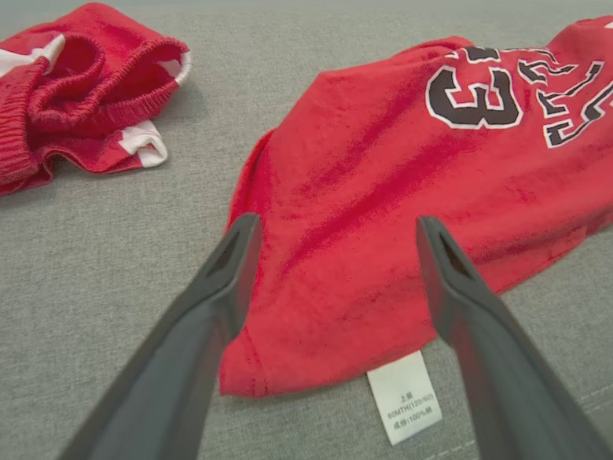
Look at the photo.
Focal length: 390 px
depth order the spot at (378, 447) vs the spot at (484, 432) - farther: The spot at (378, 447)
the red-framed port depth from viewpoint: Can't see any red-framed port
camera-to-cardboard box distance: No cardboard box in view
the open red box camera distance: Open red box not found
